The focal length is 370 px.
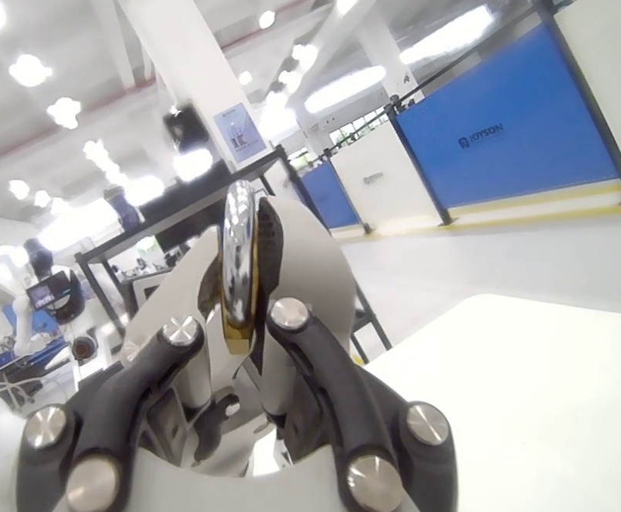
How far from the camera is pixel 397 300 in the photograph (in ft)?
8.637

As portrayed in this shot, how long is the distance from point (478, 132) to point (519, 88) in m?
0.432

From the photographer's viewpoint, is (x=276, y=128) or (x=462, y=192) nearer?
(x=462, y=192)

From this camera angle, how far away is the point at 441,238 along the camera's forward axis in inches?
127.46

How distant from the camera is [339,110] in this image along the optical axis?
618.2cm

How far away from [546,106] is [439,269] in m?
1.142

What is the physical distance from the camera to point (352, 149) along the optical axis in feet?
12.890

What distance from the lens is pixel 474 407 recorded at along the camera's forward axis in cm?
48.4

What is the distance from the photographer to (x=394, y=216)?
13.242 feet

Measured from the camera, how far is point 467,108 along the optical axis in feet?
8.700

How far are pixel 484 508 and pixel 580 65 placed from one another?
91.39 inches

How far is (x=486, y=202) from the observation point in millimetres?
3016

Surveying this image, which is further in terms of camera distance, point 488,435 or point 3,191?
point 3,191

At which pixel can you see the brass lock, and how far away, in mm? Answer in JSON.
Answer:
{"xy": [235, 283], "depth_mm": 114}

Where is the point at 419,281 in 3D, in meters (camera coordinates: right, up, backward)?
(0.734, -0.171, -2.720)

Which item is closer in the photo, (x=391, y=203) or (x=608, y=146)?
(x=608, y=146)

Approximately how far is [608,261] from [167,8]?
3.151 m

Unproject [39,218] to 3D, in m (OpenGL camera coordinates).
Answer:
(-4.590, 0.630, -5.649)
